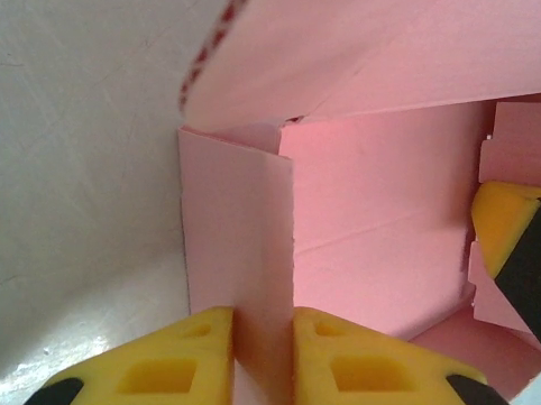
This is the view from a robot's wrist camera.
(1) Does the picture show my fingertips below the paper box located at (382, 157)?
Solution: Yes
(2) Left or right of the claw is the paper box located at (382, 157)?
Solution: Right
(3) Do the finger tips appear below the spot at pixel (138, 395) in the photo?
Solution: No
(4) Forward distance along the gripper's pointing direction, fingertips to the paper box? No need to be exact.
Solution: 3 inches
